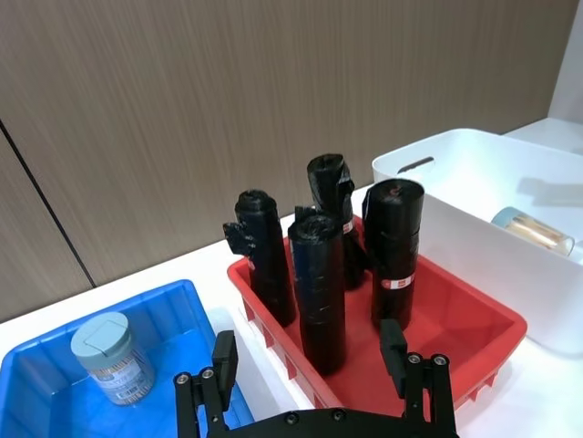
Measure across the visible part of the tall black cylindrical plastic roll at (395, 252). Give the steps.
Real size ≈ 4.6 cm
Endpoints: (366, 250), (417, 255)
Size in the image = √((417 - 366)² + (255 - 250)²) = 51 px
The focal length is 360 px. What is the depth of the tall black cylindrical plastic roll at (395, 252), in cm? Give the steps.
Distance = focal length × real size / size in the image = 360 × 4.6 / 51 = 32.5 cm
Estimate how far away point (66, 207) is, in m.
0.450
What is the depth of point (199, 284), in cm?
49.4
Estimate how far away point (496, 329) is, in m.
0.314
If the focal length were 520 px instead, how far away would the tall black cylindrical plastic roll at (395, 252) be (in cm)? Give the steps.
Distance = focal length × real size / size in the image = 520 × 4.6 / 51 = 46.9 cm
